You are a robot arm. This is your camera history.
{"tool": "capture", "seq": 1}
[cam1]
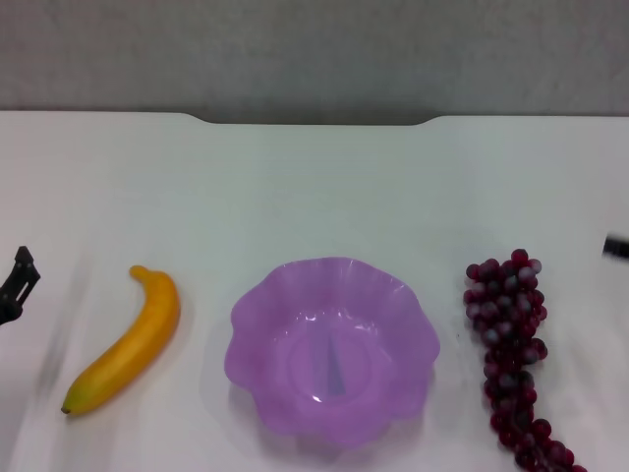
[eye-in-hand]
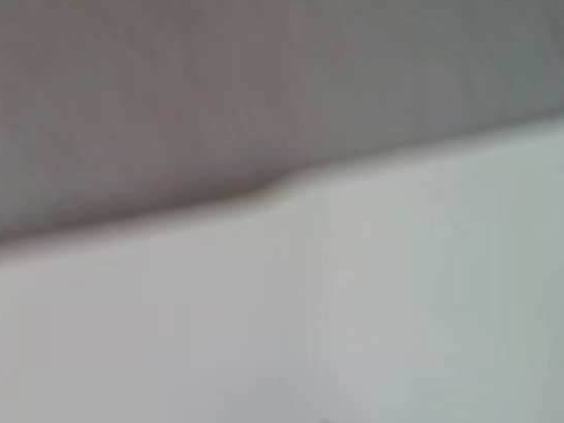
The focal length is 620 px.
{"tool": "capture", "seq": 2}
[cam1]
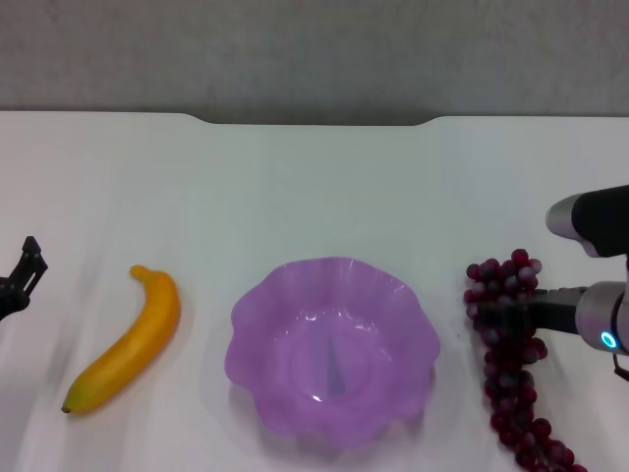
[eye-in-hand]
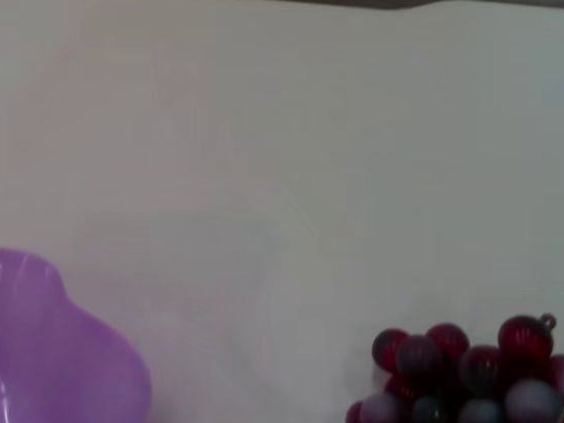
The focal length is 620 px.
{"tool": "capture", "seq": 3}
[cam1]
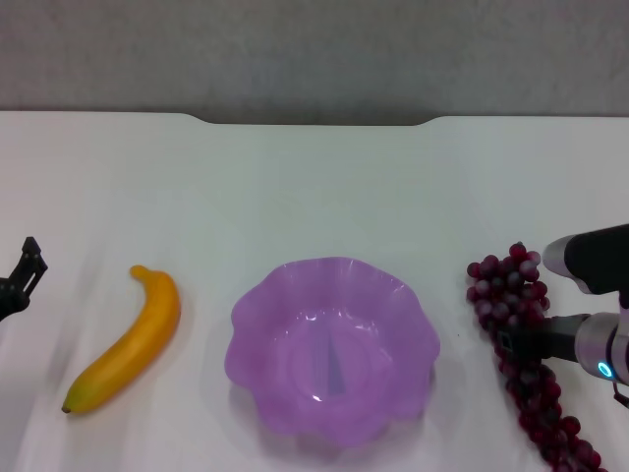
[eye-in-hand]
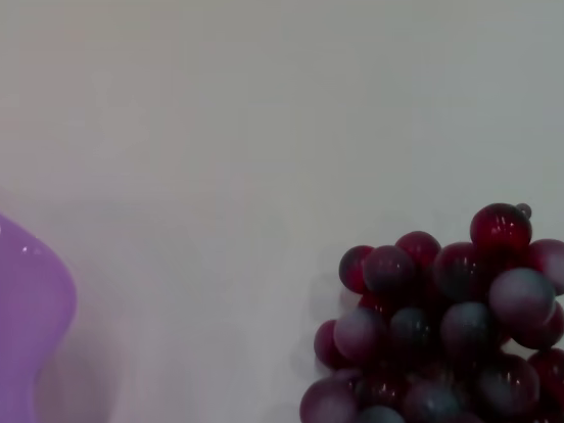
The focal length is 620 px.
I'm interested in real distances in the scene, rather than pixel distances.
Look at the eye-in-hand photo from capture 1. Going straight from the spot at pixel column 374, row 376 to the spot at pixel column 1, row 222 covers 45.0 cm.
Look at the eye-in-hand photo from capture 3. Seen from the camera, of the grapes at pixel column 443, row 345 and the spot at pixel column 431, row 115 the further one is the spot at pixel column 431, row 115.
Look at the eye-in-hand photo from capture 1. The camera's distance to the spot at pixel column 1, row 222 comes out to 67.1 cm.
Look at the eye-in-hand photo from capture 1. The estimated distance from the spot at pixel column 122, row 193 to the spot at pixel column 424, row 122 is 30.7 cm.
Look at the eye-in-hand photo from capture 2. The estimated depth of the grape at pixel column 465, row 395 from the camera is 23.4 cm.
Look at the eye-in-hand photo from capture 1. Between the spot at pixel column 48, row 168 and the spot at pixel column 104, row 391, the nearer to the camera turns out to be the spot at pixel column 104, row 391.
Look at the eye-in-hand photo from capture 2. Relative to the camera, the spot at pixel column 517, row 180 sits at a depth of 36.8 cm.
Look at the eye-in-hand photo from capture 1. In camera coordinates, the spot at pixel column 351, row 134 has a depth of 57.8 cm.
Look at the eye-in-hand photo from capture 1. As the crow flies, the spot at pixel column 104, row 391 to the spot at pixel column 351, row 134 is 31.0 cm.
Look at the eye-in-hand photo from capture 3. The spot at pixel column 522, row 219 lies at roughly 19.3 cm from the camera.
